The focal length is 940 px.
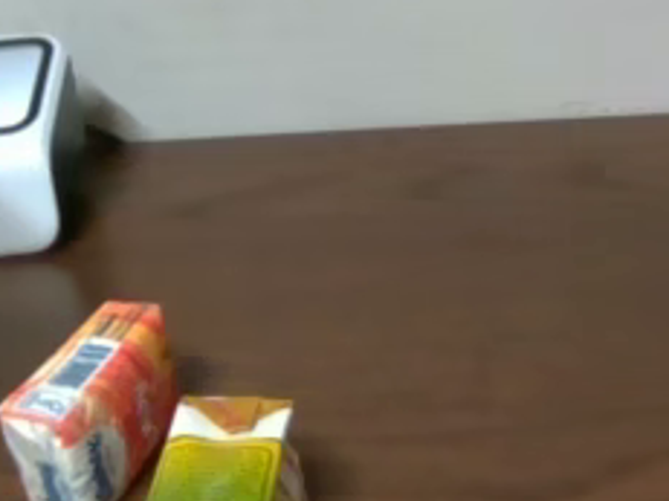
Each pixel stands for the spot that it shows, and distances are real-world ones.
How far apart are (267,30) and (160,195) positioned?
0.125 meters

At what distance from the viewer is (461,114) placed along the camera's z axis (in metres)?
0.611

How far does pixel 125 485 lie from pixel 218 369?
8.1 centimetres

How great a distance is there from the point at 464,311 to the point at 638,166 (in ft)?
0.588

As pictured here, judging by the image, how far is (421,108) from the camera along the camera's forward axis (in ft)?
2.001

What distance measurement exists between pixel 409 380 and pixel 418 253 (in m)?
0.104

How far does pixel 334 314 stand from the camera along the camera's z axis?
1.429 ft

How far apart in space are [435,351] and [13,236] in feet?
0.782

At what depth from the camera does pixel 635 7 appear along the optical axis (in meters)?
0.571

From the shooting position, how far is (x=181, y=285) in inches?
18.37

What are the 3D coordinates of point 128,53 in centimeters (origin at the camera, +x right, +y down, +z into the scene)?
(-13.2, -12.6, 60.2)

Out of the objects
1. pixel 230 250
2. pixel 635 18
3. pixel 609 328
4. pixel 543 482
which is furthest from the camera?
pixel 635 18

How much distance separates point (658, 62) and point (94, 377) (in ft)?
1.379

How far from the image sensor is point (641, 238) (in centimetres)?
47.2

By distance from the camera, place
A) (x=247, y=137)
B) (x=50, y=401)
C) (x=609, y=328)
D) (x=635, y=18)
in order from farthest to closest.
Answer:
(x=247, y=137)
(x=635, y=18)
(x=609, y=328)
(x=50, y=401)

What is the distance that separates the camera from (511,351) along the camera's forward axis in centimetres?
40.1

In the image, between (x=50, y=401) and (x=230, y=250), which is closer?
(x=50, y=401)

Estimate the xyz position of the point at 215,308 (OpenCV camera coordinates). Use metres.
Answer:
(-0.056, 0.028, 0.446)

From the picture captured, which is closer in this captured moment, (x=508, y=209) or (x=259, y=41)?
(x=508, y=209)

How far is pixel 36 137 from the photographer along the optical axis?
0.485m

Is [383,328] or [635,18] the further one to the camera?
[635,18]

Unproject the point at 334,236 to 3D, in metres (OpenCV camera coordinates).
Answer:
(0.000, -0.008, 0.499)

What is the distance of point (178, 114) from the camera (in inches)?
24.46
